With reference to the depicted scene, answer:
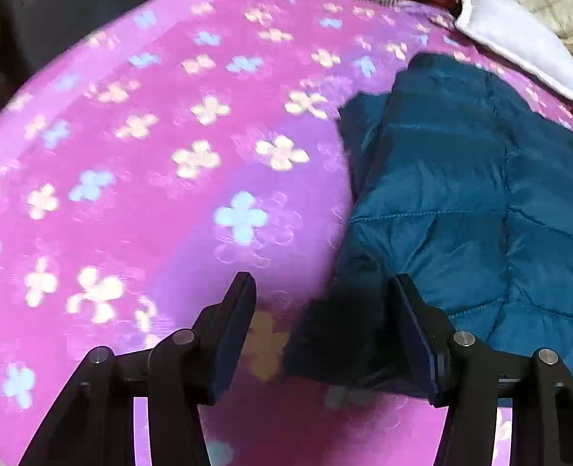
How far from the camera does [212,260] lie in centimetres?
19.5

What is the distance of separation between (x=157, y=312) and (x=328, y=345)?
115 millimetres

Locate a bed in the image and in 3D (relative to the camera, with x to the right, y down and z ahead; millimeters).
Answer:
(130, 163), at (-135, -56, 229)

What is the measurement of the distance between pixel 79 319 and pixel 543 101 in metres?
0.704

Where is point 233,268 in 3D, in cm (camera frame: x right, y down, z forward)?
(-3.5, 2.3, 19.3)

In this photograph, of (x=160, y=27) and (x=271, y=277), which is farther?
(x=160, y=27)

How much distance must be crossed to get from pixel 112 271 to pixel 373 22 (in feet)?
1.667

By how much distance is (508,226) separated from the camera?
127 mm

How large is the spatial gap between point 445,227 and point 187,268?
155 mm

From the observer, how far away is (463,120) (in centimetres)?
15.9

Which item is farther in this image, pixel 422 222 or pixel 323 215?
pixel 323 215

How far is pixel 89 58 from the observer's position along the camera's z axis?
30.8 centimetres

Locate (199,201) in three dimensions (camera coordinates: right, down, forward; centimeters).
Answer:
(-6.4, -2.2, 21.5)

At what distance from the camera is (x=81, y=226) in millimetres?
198

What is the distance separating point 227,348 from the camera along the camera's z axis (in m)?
0.085

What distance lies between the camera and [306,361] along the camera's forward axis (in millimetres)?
124

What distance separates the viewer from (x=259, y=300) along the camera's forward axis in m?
0.184

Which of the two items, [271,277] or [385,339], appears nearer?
[385,339]
